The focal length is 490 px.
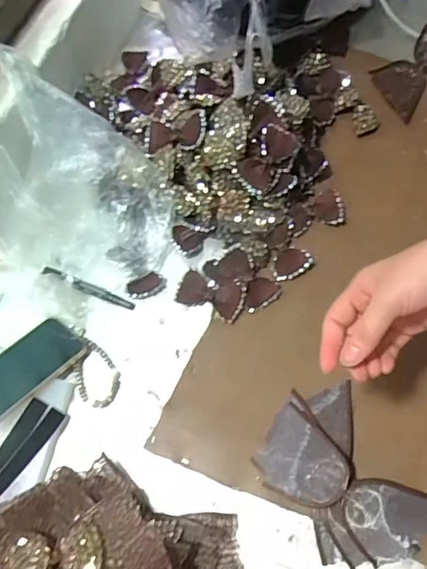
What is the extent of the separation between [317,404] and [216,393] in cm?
13.0

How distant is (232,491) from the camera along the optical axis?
0.574m

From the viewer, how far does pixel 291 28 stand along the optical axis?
0.756 metres

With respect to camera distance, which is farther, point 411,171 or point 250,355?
point 411,171

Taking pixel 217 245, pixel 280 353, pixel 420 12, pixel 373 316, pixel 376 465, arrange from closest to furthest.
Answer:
pixel 373 316
pixel 376 465
pixel 280 353
pixel 217 245
pixel 420 12

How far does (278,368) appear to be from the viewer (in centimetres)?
63.6

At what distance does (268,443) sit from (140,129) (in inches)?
18.83

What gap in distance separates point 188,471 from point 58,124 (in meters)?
0.494

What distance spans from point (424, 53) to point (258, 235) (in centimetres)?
43.9

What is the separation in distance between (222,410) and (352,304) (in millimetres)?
293

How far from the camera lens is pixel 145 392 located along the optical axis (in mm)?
636

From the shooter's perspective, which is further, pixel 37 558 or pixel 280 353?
pixel 280 353

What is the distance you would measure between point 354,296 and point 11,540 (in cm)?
42.6

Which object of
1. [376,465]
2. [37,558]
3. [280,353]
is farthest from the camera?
[280,353]

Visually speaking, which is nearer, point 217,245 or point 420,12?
point 217,245

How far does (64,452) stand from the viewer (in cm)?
60.7

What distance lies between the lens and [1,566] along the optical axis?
47.9 centimetres

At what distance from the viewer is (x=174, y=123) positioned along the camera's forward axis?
2.349 feet

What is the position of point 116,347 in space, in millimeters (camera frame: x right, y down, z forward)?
(-130, 87, 665)

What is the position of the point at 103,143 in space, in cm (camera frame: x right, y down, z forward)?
(-14.3, -18.2, 68.0)

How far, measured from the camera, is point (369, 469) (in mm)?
570

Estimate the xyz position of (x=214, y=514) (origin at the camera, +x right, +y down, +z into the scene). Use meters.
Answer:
(0.002, 0.276, 0.562)

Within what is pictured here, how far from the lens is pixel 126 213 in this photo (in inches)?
27.74
